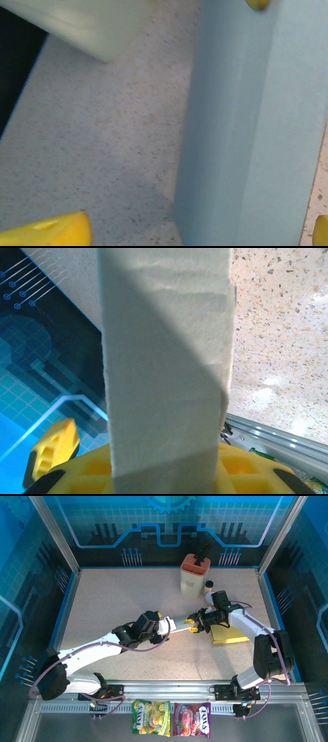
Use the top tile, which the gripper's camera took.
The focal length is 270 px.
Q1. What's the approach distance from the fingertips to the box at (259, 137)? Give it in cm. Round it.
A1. Approx. 3 cm.

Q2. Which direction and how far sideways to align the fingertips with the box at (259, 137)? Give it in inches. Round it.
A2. I'd say 1 in right.

